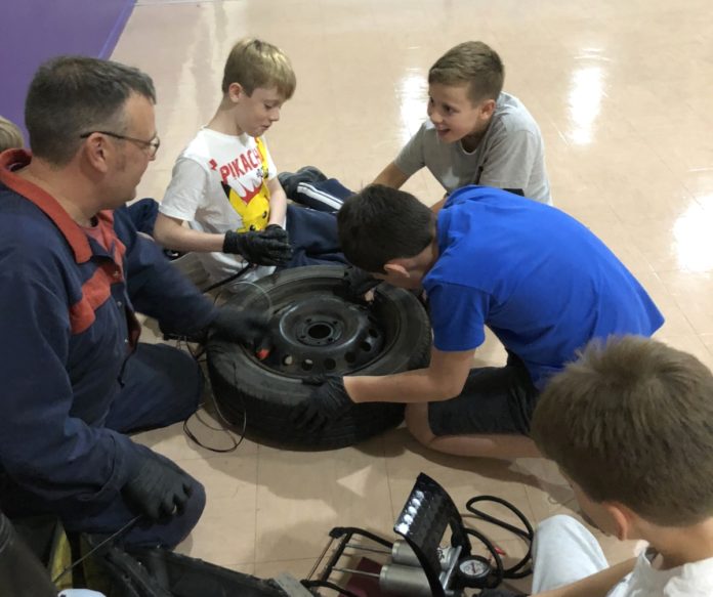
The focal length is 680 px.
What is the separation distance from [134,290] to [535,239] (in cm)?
129

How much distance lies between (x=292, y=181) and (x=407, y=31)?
2489 mm

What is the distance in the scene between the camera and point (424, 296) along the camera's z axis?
2594mm

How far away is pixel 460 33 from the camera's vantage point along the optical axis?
494cm

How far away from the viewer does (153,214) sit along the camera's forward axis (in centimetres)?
288

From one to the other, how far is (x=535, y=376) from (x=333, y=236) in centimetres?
119

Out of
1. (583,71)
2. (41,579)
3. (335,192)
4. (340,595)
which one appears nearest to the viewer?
(41,579)

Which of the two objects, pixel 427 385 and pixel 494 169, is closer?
pixel 427 385

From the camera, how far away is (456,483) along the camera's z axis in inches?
81.8

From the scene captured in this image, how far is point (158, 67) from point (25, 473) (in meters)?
3.78

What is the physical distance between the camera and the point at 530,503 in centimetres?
201

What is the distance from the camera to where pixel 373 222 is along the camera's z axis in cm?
169

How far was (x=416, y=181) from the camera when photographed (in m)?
3.37

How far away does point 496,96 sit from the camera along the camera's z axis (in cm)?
235

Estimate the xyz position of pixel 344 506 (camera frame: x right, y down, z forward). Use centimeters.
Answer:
(-4, 62, 203)

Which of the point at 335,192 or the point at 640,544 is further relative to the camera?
the point at 335,192

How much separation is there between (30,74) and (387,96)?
79.4 inches

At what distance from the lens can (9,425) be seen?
1500 millimetres

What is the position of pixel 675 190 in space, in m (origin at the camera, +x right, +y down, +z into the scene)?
(1.52, -0.51, 3.22)

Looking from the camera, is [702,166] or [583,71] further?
[583,71]

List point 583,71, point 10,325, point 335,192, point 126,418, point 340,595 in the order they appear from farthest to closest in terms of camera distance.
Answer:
point 583,71
point 335,192
point 126,418
point 340,595
point 10,325

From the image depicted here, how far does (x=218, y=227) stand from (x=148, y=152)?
923mm

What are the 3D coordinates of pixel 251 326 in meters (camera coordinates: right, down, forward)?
(-0.36, 0.09, 2.32)
